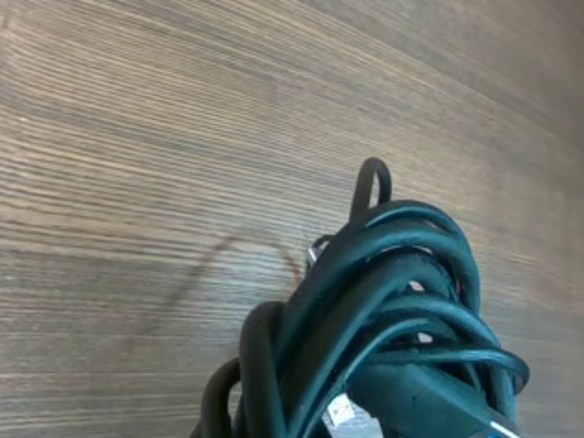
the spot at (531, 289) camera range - 45 cm
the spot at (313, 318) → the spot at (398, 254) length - 2 cm
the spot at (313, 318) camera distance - 10 cm
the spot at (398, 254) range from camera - 11 cm
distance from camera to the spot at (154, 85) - 27 cm
